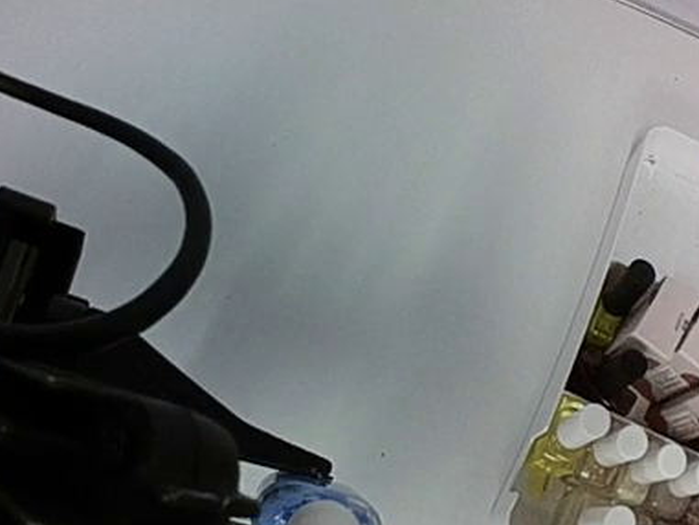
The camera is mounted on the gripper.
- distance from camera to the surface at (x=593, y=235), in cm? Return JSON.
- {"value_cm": 36.8}
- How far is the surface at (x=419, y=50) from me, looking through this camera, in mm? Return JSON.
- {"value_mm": 425}
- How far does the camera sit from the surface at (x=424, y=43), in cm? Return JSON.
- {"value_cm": 42.9}
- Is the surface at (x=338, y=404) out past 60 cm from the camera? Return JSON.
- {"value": false}
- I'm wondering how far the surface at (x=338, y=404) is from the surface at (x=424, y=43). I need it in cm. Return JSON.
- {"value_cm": 25.9}
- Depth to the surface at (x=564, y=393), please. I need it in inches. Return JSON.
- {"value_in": 11.6}
